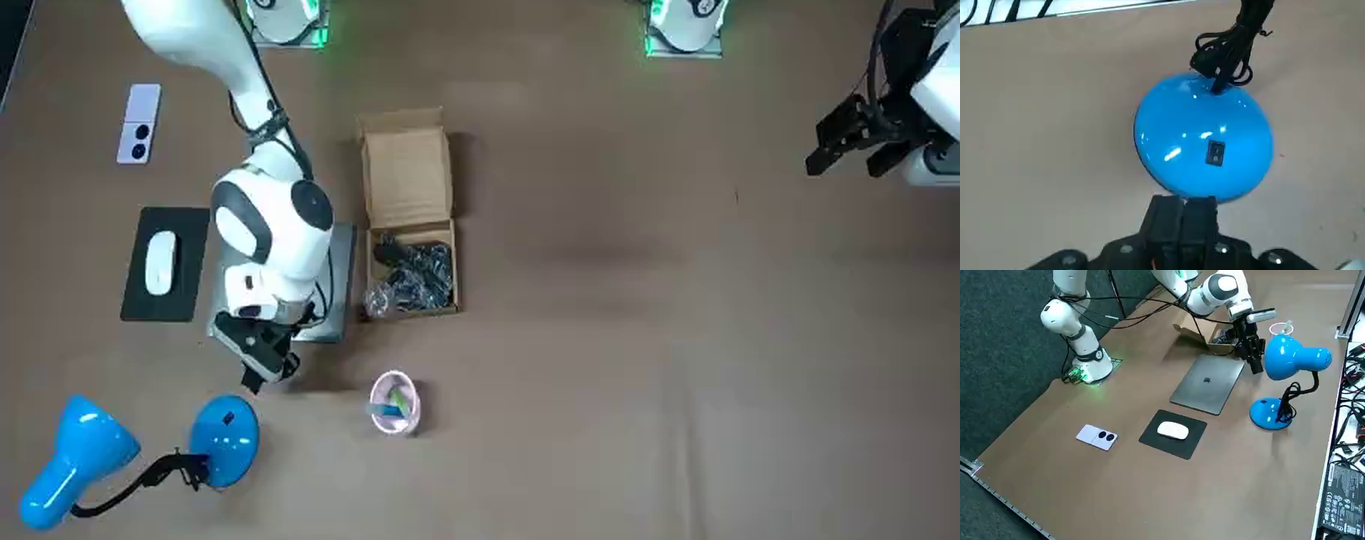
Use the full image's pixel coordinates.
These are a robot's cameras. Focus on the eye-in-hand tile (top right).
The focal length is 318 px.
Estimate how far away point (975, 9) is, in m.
0.318
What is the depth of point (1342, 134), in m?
0.372
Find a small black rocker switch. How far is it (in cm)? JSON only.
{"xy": [1215, 153], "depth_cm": 27.1}
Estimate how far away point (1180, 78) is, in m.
0.324
